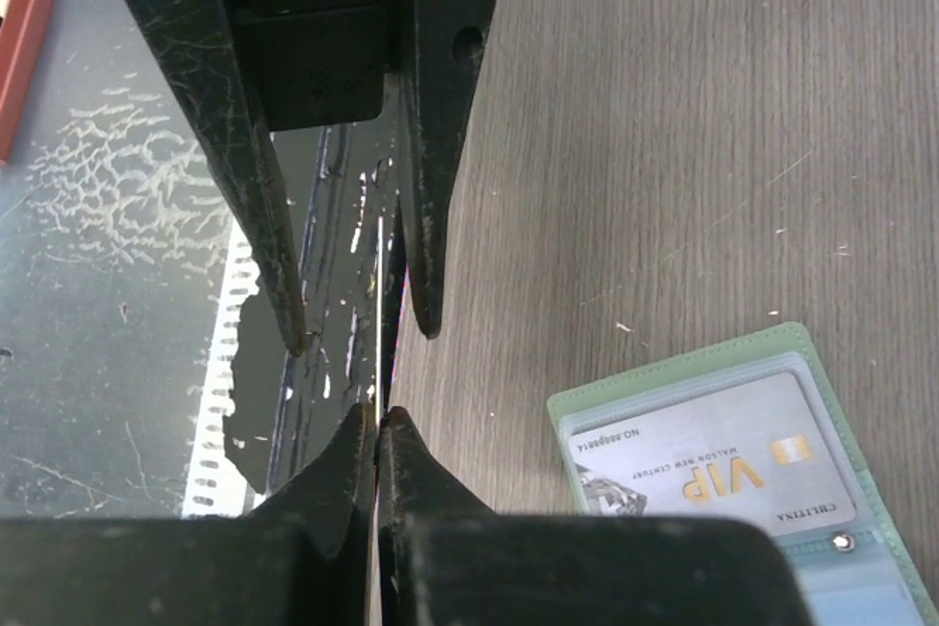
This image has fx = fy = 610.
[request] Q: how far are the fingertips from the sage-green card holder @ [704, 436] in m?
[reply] 0.147
